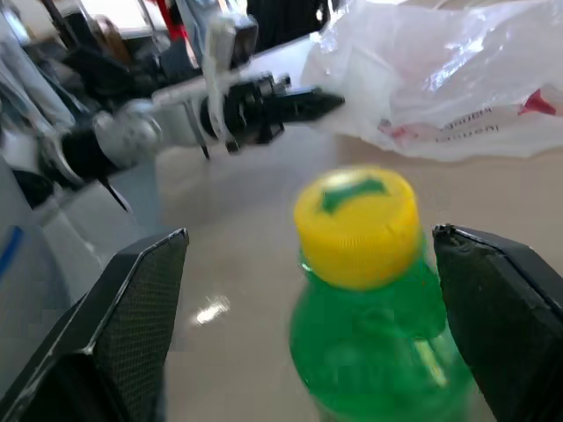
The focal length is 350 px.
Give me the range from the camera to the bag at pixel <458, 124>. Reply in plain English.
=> Around 0.308 m.
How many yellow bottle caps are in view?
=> One
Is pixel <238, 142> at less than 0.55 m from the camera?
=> yes
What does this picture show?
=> A green bottle with a yellow cap sits between dark gripper fingers on a table, with a robot arm and a clear plastic bag behind it.
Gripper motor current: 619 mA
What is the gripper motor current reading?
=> 619 mA
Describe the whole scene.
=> Two dark gripper fingers reach in from the lower part of the view, on either side of a green bottle with a yellow cap on a pale tabletop. Another robot arm with a black gripper extends over the table from the left, and a clear plastic bag with some printing lies toward the back. The background is blurry and cluttered.
